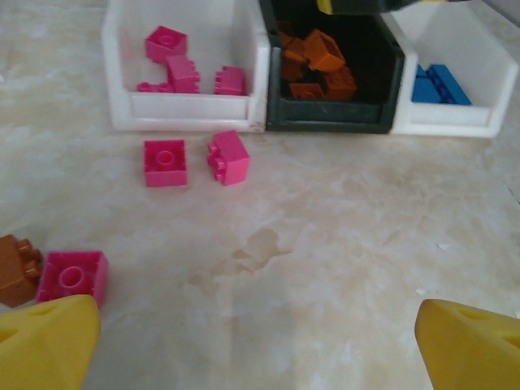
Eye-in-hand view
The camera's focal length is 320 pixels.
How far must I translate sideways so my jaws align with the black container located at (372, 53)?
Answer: Right 11 cm.
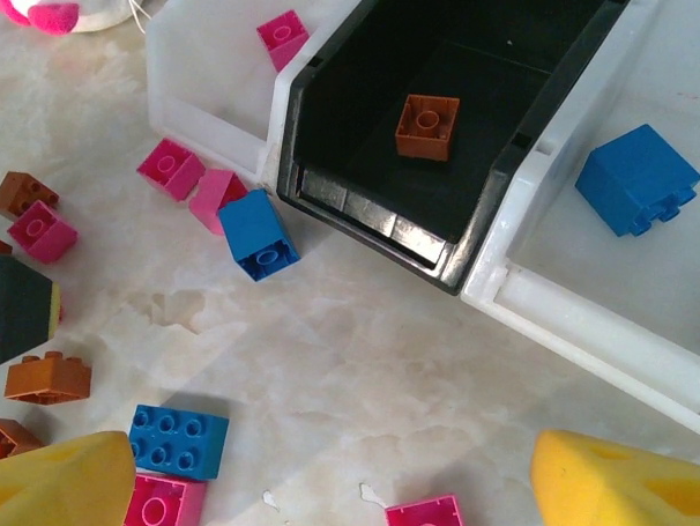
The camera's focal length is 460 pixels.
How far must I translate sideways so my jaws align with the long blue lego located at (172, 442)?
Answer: Left 8 cm.
